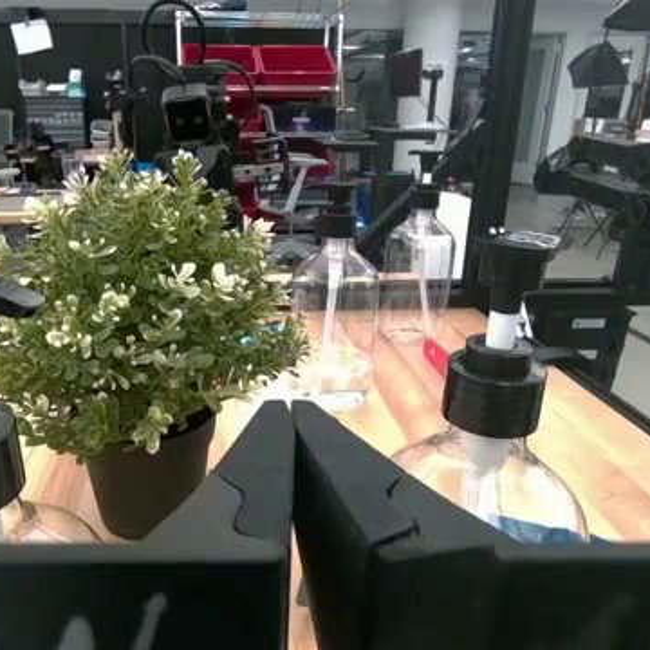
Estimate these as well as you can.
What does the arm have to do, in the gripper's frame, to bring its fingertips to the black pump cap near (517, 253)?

Right by 72 mm; up by 18 mm; forward by 74 mm

